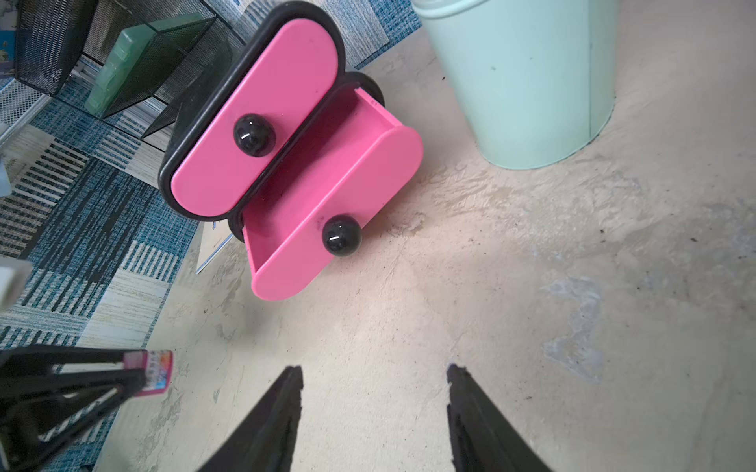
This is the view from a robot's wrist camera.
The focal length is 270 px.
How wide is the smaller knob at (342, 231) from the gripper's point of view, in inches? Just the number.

1.2

